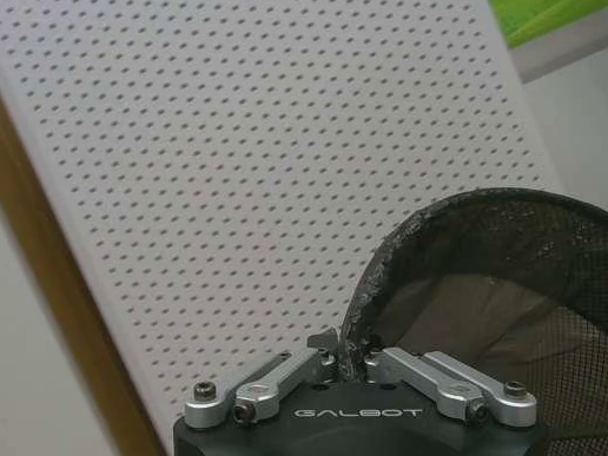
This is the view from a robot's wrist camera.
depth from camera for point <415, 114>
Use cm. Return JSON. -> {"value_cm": 52.3}
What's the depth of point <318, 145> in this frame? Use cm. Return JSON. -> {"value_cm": 52.0}
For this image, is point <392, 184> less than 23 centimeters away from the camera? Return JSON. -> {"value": false}
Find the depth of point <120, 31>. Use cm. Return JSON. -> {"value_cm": 51.3}
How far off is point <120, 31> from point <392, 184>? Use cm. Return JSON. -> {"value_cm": 34.2}
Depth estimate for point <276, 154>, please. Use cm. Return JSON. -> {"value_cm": 51.9}
